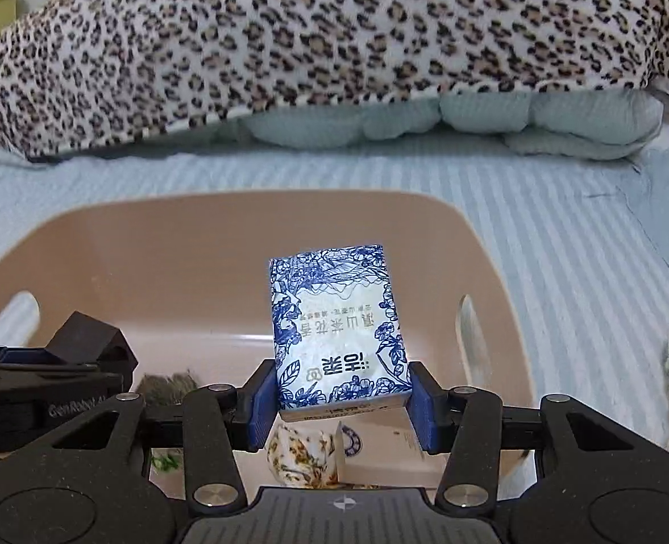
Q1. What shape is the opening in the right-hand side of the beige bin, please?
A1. The opening is a rounded, elongated oval.

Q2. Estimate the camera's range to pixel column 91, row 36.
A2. Around 54.1cm.

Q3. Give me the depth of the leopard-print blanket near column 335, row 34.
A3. The camera is 48.9cm from the leopard-print blanket near column 335, row 34.

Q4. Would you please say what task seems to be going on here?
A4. The gripper seems to be moving an item into or out of a plastic bin.

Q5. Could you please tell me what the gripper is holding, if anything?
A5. The gripper is holding a small white packet with a blue floral pattern.

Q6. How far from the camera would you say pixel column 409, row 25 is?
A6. Somewhere near 47.1cm.

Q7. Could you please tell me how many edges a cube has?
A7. A cube has twelve edges.

